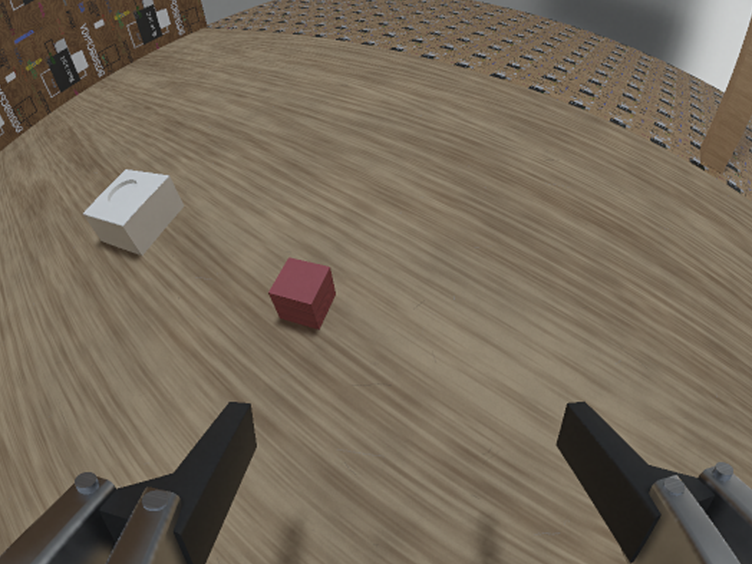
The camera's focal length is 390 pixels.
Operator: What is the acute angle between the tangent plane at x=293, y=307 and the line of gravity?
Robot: Approx. 1°
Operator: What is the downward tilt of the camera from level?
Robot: Approx. 53°
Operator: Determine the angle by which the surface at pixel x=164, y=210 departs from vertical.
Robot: Approx. 0°
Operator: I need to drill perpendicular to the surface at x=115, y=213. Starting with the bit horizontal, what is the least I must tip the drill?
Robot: Approx. 90°
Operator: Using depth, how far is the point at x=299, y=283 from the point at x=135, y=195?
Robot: Approx. 16.5 cm
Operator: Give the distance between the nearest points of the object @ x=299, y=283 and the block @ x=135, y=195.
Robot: Approx. 13.3 cm
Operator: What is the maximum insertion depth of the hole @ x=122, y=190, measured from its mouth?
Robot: Approx. 0.4 cm
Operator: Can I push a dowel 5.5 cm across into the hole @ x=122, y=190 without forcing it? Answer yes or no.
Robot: No
